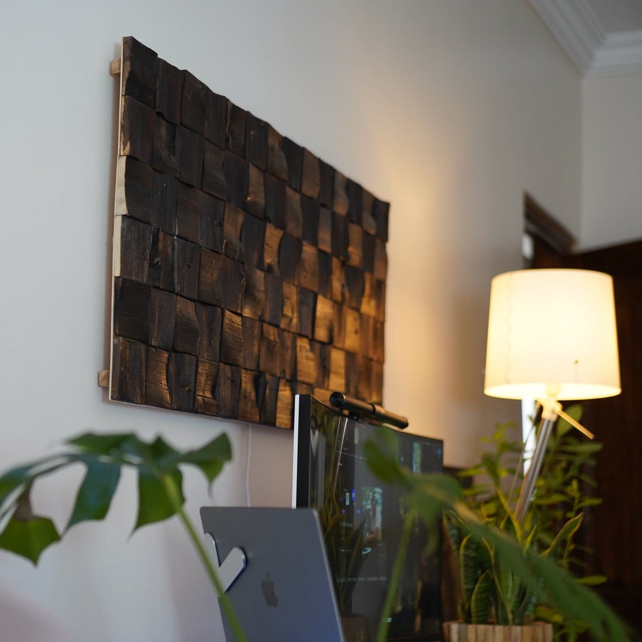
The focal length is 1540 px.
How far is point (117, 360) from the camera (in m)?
2.313
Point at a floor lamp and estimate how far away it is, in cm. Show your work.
Position in the image: (550, 348)
Opposite edges: (523, 518), (560, 269)
Size in pixels = sqrt((560 - 523)^2 + (518 - 269)^2) = 252 px
True size ≈ 51.9 cm
Depth = focal length * true size / size in pixels = 1540 * 51.9 / 252 = 317.2 cm
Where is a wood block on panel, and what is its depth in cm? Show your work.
Position in the image: (139, 72)
Opposite edges: (133, 38), (144, 103)
Size in pixels = sqrt((144 - 133)^2 + (103 - 38)^2) = 66 px
True size ≈ 10.4 cm
Depth = focal length * true size / size in pixels = 1540 * 10.4 / 66 = 242.7 cm
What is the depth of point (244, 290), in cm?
264.6
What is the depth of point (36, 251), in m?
2.259
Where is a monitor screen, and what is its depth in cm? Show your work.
Position in the image: (368, 524)
Opposite edges: (310, 396), (412, 639)
Size in pixels = sqrt((412 - 310)^2 + (639 - 396)^2) = 264 px
True size ≈ 42.8 cm
Depth = focal length * true size / size in pixels = 1540 * 42.8 / 264 = 249.7 cm
